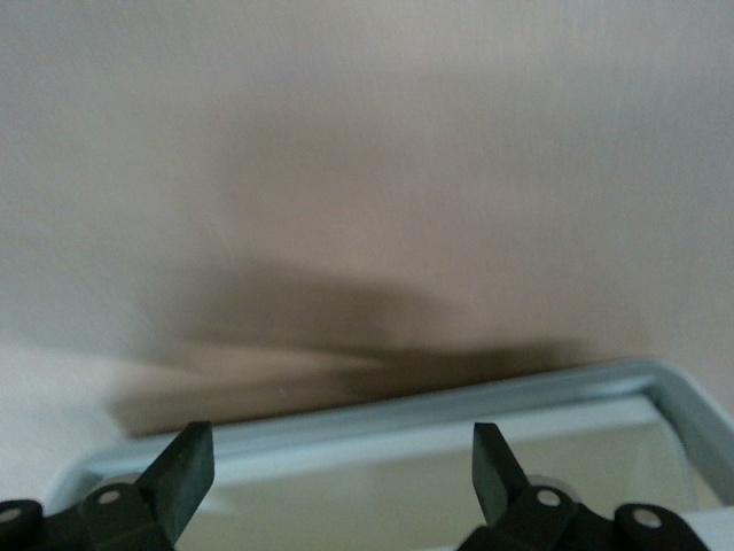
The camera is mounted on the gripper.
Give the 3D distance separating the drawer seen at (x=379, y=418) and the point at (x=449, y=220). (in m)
0.092 meters.
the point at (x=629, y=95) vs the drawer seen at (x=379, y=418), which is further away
The drawer seen at (x=379, y=418).
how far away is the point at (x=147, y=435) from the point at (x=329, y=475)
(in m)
0.095 meters.
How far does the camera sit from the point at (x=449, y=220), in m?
0.157 meters.
